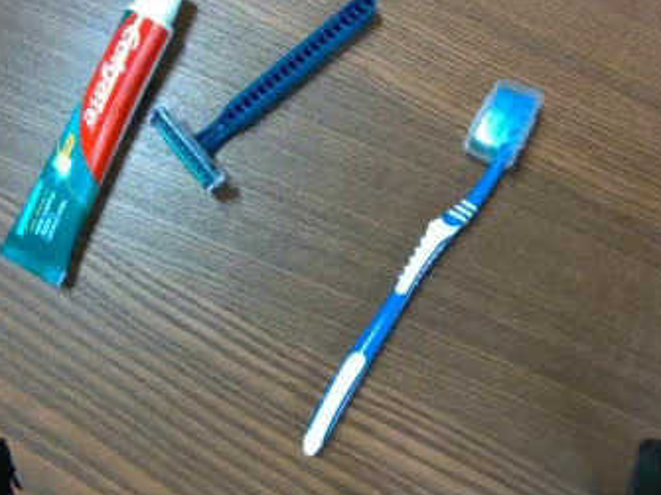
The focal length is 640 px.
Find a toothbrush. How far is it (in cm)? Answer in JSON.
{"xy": [496, 141], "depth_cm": 27.9}
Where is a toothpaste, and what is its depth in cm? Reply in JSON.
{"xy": [44, 233], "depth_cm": 28.0}
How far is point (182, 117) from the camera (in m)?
0.29
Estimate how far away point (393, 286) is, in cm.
28.6
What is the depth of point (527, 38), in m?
0.29
